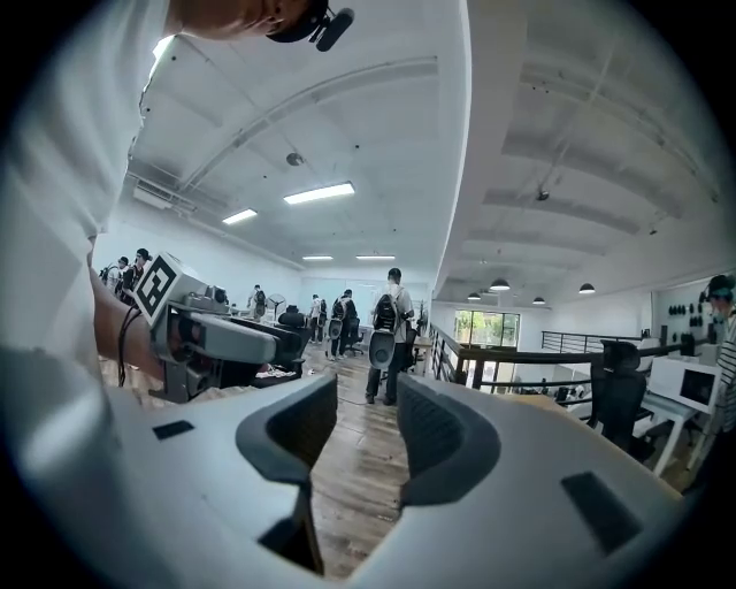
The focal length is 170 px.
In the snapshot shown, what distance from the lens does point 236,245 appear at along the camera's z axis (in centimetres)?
471.0

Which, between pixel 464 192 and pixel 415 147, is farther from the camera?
pixel 415 147

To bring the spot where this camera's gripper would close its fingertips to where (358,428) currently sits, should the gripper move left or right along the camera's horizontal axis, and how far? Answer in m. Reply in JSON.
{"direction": "left", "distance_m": 0.090}

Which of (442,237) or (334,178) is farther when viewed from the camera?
(442,237)

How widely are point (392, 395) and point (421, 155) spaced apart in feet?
11.75

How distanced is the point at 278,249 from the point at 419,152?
5147mm

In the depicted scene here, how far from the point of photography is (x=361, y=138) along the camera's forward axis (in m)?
2.11

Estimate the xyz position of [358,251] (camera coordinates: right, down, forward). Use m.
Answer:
(-0.323, -1.420, 6.042)

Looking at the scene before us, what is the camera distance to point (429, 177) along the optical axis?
2739 millimetres

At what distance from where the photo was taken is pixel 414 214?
3982mm

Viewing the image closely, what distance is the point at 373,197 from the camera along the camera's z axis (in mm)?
3543

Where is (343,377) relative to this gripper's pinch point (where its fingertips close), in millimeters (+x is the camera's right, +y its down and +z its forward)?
(-436, 1540, 2883)

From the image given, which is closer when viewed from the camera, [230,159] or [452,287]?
[230,159]

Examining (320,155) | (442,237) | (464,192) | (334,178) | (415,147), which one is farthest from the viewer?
(442,237)

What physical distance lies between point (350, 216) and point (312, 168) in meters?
1.88

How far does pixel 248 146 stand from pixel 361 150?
197.2 centimetres

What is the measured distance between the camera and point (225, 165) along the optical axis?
243.9cm

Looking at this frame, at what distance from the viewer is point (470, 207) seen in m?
1.24

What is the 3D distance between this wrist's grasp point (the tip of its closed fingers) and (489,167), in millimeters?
1317

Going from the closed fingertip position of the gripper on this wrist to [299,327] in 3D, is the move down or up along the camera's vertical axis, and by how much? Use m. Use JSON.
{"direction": "down", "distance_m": 0.394}

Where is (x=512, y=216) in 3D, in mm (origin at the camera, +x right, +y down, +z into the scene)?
(3349, -1726, 3144)

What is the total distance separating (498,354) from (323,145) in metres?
3.46

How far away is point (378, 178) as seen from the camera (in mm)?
2972

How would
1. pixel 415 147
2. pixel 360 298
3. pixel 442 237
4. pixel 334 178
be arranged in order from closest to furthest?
pixel 415 147
pixel 334 178
pixel 442 237
pixel 360 298

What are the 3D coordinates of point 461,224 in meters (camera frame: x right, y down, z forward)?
(0.935, -0.660, 1.538)

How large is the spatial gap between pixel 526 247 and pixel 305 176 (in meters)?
6.00

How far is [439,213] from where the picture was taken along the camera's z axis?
3739 millimetres
